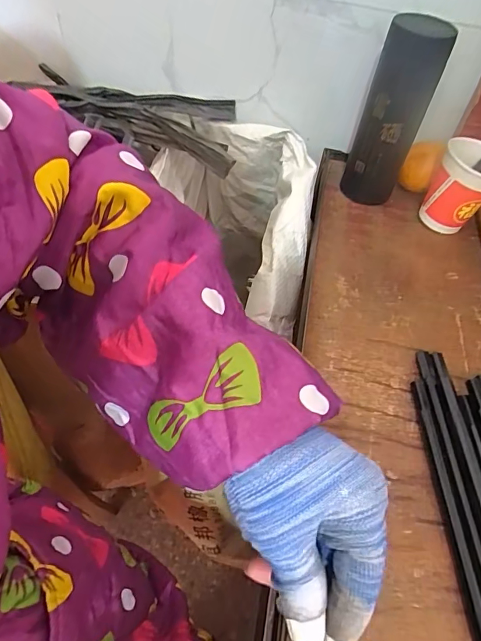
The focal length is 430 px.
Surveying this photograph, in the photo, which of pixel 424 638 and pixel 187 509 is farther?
pixel 187 509

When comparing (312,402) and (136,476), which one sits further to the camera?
(136,476)

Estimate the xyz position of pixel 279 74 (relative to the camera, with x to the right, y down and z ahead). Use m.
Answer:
(0.054, -0.340, 0.604)

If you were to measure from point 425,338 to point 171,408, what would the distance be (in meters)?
0.293

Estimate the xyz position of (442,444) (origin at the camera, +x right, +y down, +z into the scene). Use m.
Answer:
(0.161, 0.099, 0.343)

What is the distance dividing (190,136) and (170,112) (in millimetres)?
74

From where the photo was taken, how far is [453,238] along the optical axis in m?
0.518

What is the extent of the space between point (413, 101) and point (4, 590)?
55.3cm

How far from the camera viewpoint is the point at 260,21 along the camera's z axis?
532mm

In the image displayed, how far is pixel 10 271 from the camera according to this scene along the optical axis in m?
0.221

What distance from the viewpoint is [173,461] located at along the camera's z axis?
21.8cm

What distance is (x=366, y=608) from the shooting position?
18.7cm

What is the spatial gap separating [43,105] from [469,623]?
0.397m

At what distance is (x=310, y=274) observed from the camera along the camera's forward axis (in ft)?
1.530

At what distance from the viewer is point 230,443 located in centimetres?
19.4

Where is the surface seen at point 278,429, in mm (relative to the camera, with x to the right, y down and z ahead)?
(17, 49, 195)

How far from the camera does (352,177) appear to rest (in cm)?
53.0

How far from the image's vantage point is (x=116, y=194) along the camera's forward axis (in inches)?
9.46

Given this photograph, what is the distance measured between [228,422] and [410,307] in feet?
0.998

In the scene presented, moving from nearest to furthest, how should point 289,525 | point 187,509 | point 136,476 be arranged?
point 289,525
point 187,509
point 136,476

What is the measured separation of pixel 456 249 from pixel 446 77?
204 millimetres

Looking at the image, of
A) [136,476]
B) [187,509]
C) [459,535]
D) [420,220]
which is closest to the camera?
[459,535]

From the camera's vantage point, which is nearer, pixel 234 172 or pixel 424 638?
pixel 424 638
